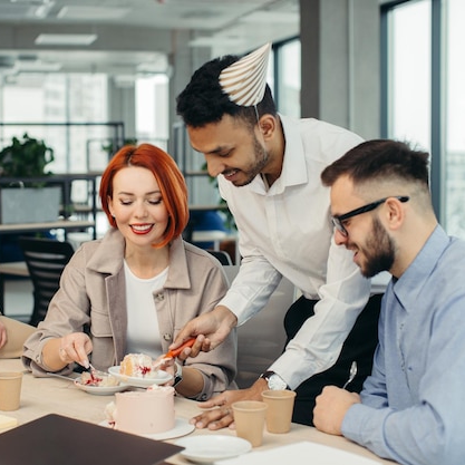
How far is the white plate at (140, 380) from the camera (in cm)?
205.5
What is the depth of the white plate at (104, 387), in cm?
215.4
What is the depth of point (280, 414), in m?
1.79
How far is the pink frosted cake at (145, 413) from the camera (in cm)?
179.2
